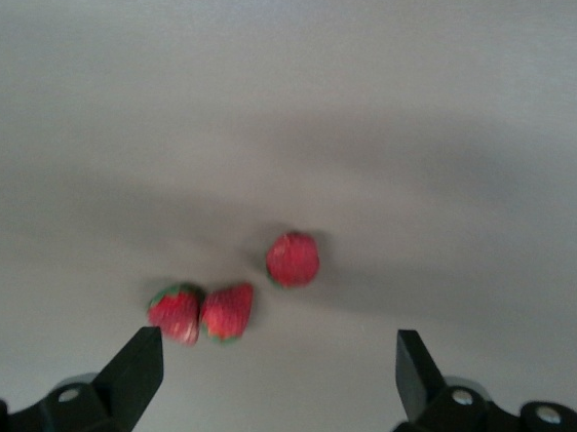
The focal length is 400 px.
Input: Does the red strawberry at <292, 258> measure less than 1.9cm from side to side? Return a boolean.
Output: False
